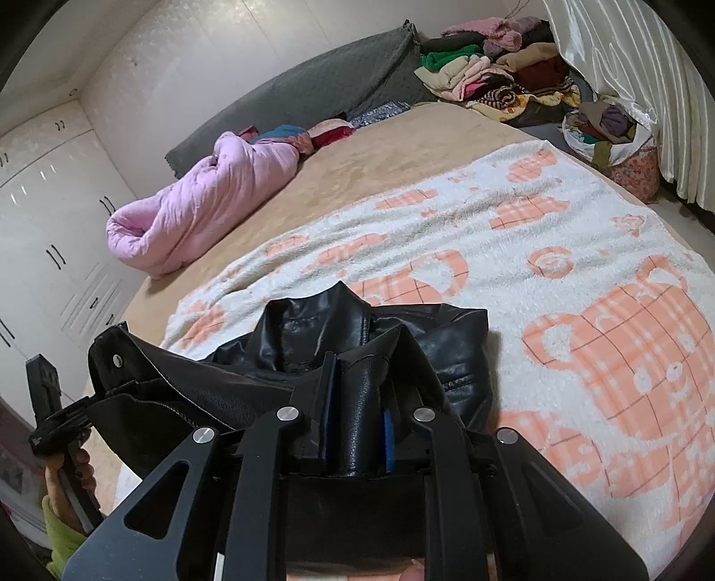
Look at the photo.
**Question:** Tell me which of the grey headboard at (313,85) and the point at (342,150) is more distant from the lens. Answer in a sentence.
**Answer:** Of the grey headboard at (313,85) and the point at (342,150), the one with the larger depth is the grey headboard at (313,85).

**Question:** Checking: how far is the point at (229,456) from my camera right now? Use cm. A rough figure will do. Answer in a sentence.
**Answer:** In this image, the depth of the point at (229,456) is roughly 6 centimeters.

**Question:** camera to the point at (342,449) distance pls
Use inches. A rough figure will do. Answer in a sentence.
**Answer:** From the lens, the point at (342,449) is about 3 inches away.

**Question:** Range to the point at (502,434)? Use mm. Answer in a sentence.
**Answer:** In camera coordinates, the point at (502,434) has a depth of 65 millimeters.

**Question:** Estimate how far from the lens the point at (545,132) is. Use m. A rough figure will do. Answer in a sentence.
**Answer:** The distance between the lens and the point at (545,132) is 0.99 meters.

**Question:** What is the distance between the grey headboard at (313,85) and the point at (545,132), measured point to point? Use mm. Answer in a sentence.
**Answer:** The grey headboard at (313,85) and the point at (545,132) are 1498 millimeters apart.

